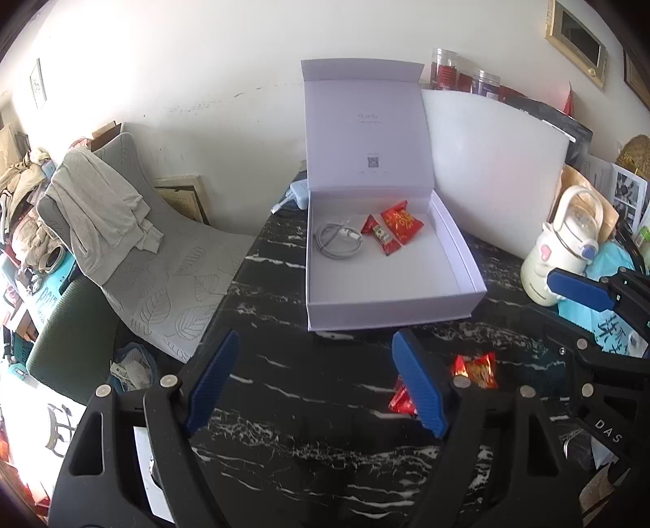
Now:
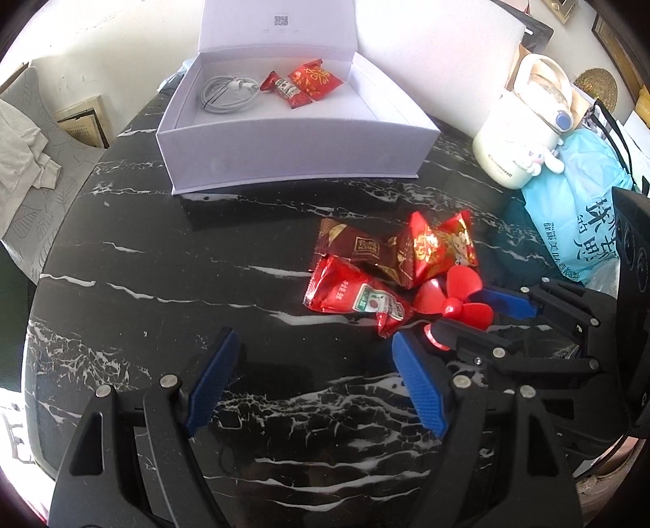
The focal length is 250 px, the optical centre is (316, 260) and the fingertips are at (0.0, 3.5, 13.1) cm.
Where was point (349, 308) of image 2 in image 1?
[413, 411]
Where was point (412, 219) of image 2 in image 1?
[458, 359]
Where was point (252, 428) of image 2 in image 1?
[349, 469]
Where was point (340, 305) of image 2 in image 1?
[408, 410]
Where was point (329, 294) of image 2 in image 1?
[403, 403]
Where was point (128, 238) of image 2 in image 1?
[276, 355]
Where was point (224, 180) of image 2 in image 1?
[344, 326]
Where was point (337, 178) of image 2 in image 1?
[416, 324]
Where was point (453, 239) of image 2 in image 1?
[482, 369]
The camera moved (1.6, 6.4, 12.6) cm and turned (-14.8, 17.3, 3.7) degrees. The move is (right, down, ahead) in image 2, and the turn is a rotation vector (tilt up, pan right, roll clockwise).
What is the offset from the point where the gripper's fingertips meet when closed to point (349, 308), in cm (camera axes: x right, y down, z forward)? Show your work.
In image 1: (413, 411)
Lens distortion: too large to triangulate
Estimated depth ~ 13.9 cm
Right of the camera = (x - centre x) * depth / focal length = (349 - 316) * 13.9 / 250 = 1.8 cm
Down from the camera = (y - centre y) * depth / focal length = (308 - 260) * 13.9 / 250 = 2.7 cm
From the fingertips = (right, down, depth) - fingertips = (1.8, 2.7, 13.9) - (0.0, 3.5, 13.1) = (1.8, -0.8, 0.8) cm
Would closing now pinch that exact spot? maybe
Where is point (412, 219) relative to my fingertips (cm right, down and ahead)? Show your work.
In image 1: (458, 359)
Lens distortion: too large to triangulate
Estimated depth ~ 16.3 cm
Right of the camera ~ 6.7 cm
Down from the camera ~ -2.9 cm
From the fingertips = (right, down, depth) - fingertips = (6.7, -2.9, 16.3) - (0.0, 3.5, 13.1) = (6.7, -6.4, 3.2) cm
Would closing now pinch that exact spot? no
